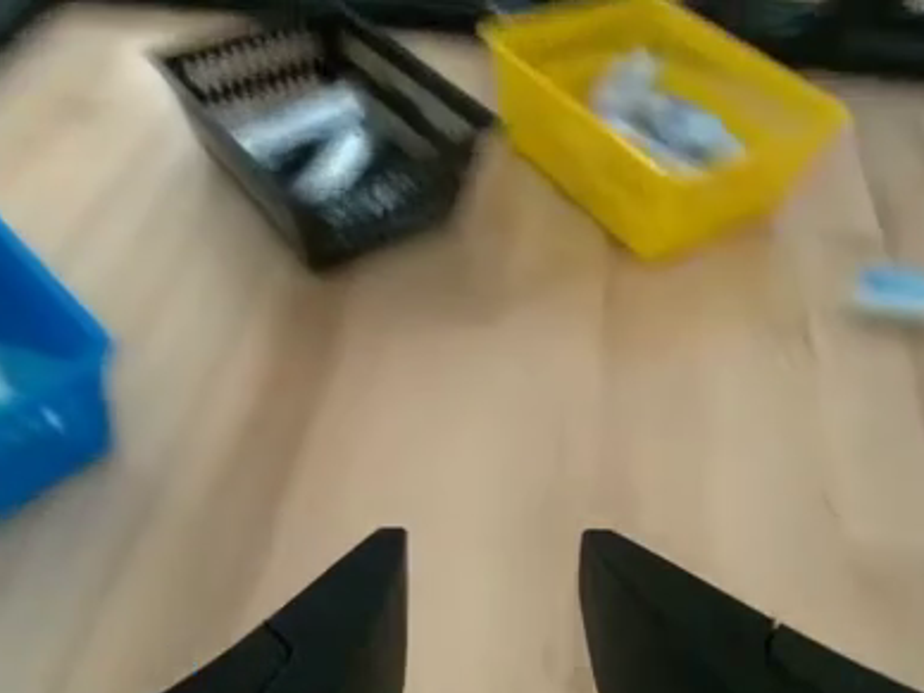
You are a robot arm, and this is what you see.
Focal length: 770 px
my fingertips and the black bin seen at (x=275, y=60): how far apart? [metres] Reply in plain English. I estimate 0.401 metres.
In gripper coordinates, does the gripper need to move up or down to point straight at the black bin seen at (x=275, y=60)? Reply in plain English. It's up.
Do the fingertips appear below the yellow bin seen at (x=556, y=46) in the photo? Yes.
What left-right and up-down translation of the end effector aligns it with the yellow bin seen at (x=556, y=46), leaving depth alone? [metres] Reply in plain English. Slide 0.058 metres right and 0.112 metres up.
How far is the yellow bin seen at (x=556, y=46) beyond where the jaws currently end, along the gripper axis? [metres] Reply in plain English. About 0.370 metres.
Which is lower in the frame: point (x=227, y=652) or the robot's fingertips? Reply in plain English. Point (x=227, y=652) is lower in the frame.
